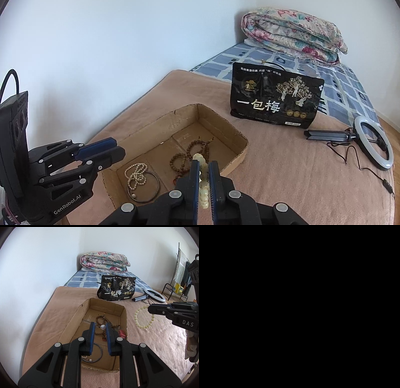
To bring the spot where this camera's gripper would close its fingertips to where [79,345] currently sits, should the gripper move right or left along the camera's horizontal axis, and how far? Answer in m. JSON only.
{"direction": "left", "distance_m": 0.020}

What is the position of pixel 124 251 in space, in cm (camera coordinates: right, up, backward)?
(50.9, 107.9, -121.9)

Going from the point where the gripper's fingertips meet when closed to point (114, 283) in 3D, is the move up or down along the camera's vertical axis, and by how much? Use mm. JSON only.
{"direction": "up", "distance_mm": 150}

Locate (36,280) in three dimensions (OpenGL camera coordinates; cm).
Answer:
(-28.9, 11.1, -24.7)

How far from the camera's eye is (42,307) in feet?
1.06

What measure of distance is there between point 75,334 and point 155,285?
7.424 ft

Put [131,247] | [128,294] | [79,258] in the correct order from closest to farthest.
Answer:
[128,294] < [79,258] < [131,247]

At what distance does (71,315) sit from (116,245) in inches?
60.36

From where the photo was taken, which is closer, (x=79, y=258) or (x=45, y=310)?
(x=45, y=310)

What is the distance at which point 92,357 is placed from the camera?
0.19 m

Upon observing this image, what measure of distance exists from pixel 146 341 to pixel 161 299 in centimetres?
48.0

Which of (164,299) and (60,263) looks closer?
(60,263)

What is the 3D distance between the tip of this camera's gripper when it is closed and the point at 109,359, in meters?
0.14

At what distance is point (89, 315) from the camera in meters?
0.32

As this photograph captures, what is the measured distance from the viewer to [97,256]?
0.89m

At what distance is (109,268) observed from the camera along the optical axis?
101.3cm

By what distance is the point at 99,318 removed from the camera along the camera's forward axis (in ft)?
1.05

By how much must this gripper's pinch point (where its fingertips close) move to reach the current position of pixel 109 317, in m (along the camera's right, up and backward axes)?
(0.042, -0.019, -0.204)

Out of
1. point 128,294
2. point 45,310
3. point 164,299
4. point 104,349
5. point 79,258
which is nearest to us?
point 104,349

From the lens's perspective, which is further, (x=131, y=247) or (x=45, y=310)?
(x=131, y=247)

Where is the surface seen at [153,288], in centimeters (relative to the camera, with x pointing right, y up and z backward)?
(149.0, 46.3, -174.0)

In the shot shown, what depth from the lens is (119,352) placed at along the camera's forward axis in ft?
0.21

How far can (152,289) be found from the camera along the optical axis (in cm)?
174.9

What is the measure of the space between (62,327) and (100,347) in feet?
0.53

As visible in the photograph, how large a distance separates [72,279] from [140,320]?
69.7 cm

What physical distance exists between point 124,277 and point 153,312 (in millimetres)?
318

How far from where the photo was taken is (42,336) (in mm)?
208
